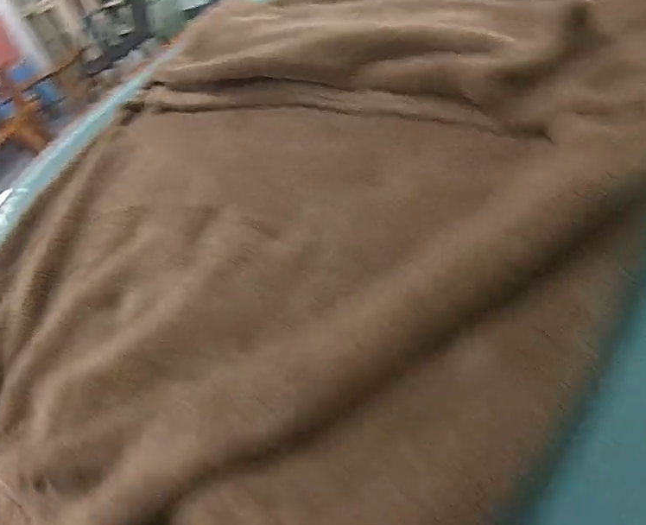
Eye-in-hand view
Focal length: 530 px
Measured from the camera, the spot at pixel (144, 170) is 0.386 meters away.
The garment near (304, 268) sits 0.241 meters from the camera.
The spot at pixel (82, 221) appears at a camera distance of 0.378 meters.
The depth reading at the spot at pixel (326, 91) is 0.335 meters.
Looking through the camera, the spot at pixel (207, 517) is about 0.170 meters away.
